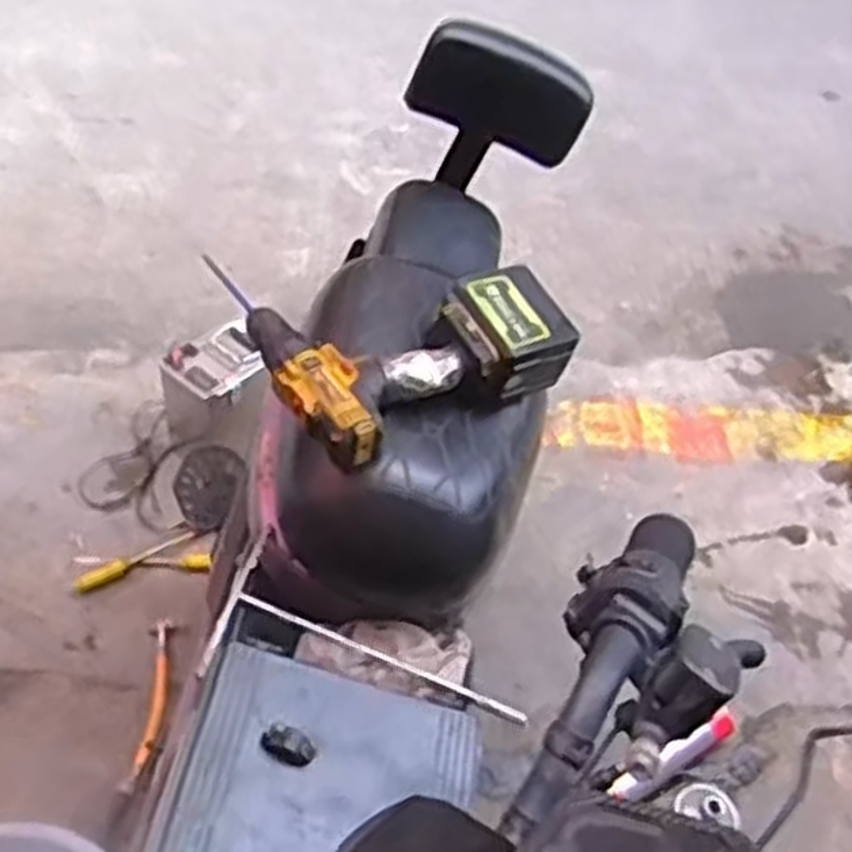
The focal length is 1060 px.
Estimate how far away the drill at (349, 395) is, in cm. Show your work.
Endpoints: (247, 335), (577, 345)
Physical size ≈ 31.7 cm
Size in pixels = √((577 - 247)² + (345 - 335)²) = 330 px
Distance = focal length · physical size / size in pixels = 1060 · 31.7 / 330 = 101.8 cm
